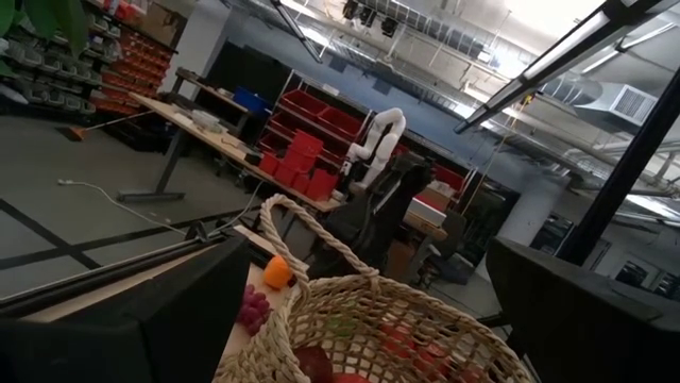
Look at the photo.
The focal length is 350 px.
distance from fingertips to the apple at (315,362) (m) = 0.359
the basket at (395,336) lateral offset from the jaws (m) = right: 0.059
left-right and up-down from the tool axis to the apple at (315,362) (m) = left: 0.044, down: 0.276
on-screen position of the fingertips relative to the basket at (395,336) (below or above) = above
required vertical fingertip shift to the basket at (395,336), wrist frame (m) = down: 0.273
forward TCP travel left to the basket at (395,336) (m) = 0.265
